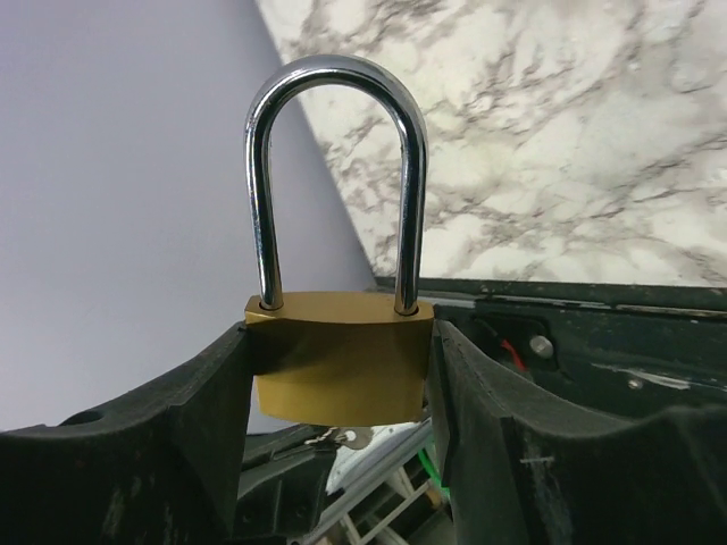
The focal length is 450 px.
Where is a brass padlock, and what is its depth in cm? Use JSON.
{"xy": [347, 352], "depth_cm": 13.5}
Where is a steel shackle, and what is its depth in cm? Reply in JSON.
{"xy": [314, 70], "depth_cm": 10.6}
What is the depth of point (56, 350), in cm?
58.9
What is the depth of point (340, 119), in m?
0.63
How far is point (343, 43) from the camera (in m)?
0.55
